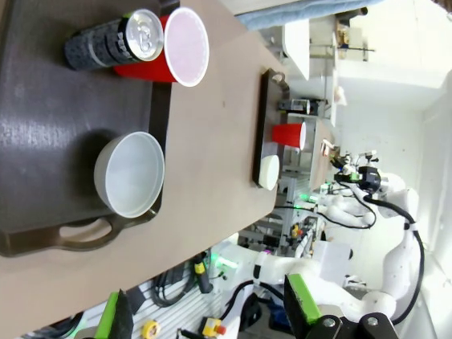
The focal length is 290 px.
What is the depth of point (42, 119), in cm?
29.3
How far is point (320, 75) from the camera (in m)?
3.847
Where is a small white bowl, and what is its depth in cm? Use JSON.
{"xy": [269, 169], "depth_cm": 90.6}
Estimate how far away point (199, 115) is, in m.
0.587
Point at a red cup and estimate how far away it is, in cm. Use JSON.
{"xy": [290, 135], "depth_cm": 96.5}
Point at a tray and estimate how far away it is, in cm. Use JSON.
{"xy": [54, 115], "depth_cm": 30.6}
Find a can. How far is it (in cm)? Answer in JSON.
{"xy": [132, 38], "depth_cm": 24.3}
